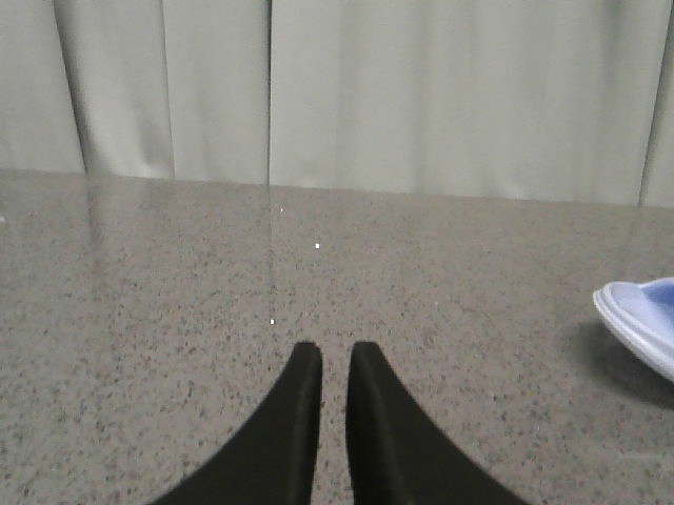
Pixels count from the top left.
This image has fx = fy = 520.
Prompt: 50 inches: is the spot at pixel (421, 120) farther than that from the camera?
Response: no

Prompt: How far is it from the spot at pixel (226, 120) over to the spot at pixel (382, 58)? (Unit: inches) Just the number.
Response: 7.7

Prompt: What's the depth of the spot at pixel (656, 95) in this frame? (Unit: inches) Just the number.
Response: 22.2

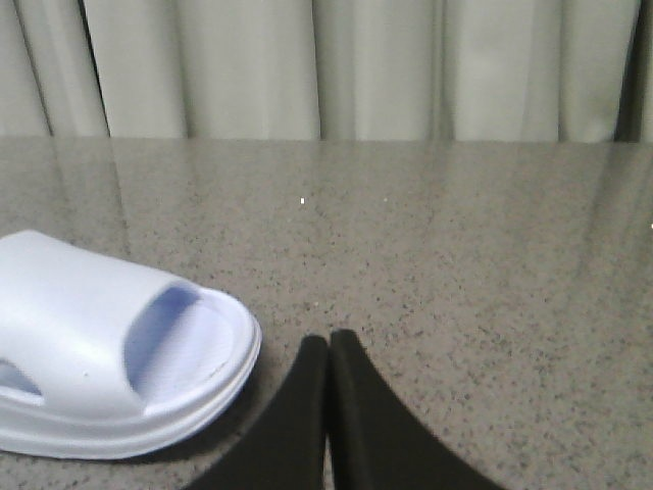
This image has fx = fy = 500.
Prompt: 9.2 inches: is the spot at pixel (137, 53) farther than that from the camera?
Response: yes

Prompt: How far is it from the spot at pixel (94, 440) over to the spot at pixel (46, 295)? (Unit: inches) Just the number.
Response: 2.4

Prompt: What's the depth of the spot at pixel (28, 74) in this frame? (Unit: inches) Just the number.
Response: 23.7

